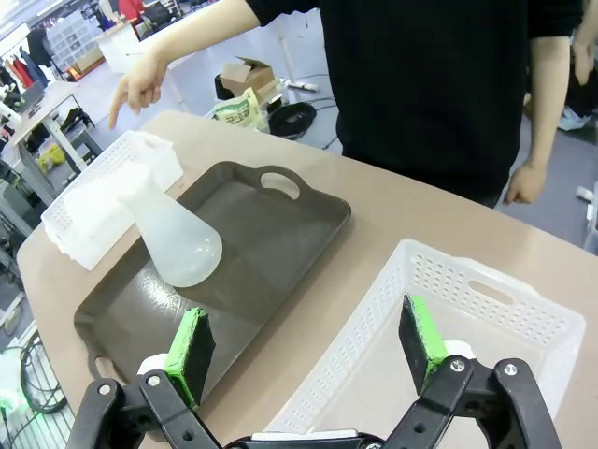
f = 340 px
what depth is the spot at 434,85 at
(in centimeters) Around 41.7 centimeters.
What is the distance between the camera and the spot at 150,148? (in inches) Around 25.9 inches.
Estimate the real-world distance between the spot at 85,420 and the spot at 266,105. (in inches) Around 93.2 inches.
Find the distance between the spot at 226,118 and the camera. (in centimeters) Around 194.4 centimeters.
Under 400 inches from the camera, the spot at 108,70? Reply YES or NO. YES.
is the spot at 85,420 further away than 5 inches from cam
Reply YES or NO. NO.
